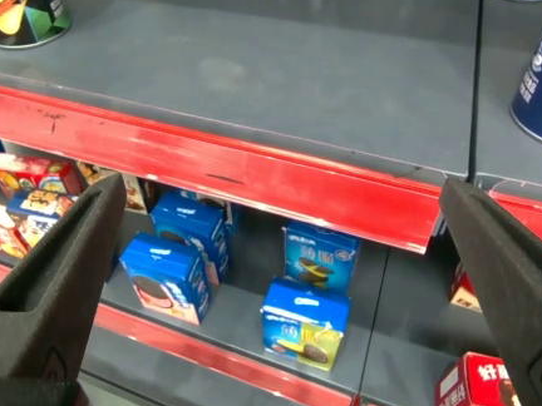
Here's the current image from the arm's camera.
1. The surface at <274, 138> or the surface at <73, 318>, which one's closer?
the surface at <73, 318>
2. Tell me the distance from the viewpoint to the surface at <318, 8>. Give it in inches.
13.7 in
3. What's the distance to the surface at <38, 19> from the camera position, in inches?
12.3 in
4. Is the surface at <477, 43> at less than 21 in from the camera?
yes
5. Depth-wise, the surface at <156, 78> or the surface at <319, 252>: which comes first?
the surface at <156, 78>
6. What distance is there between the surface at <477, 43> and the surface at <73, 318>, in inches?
12.8 in
